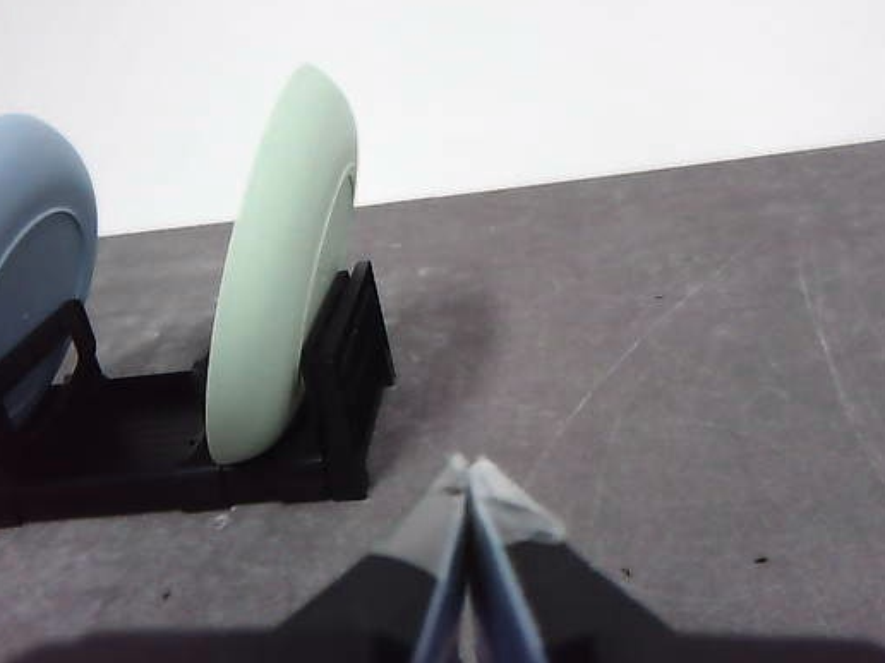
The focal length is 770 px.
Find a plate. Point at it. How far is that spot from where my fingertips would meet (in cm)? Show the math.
Where the fingertips would meet: pixel (469, 482), depth: about 13.4 cm
Plate: pixel (290, 237), depth: about 30.9 cm
Forward = object depth - fingertip depth = 30.9 - 13.4 = 17.5 cm
Right of the fingertips: about -7.1 cm
Down from the fingertips: about -6.4 cm
Straight-line distance = sqrt(forward^2 + right^2 + down^2) = sqrt(17.5^2 + (-7.1)^2 + (-6.4)^2) = 19.9 cm
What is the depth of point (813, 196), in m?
0.639
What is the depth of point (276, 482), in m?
0.376
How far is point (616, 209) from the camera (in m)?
0.674
